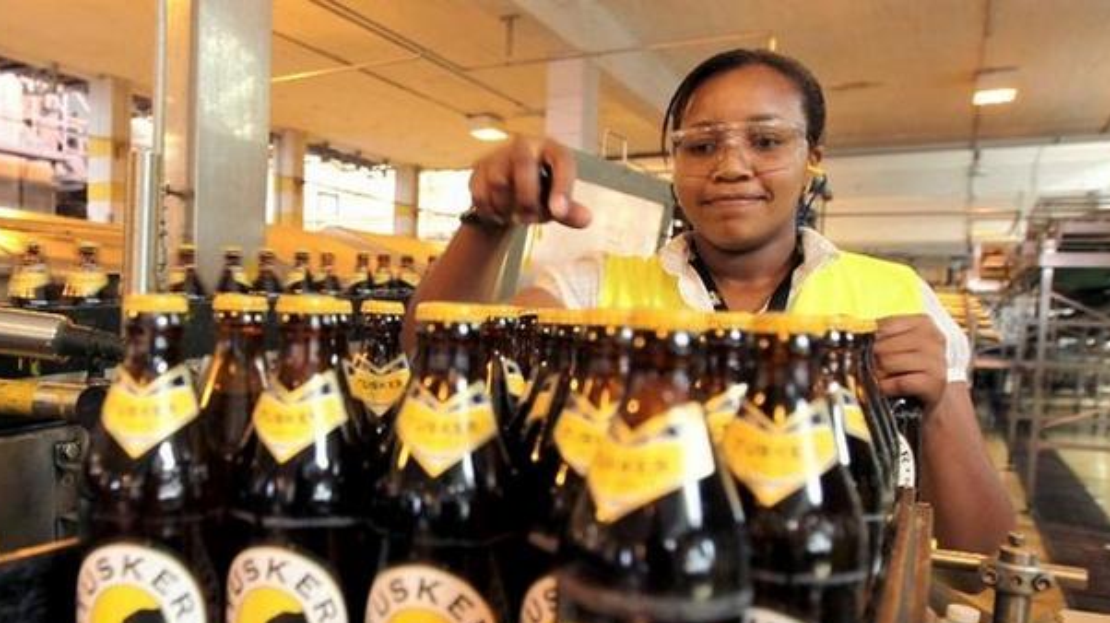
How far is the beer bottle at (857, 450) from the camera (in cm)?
75.9
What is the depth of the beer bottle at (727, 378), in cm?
63.5
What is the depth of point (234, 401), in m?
0.704
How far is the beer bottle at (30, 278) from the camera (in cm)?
234.4
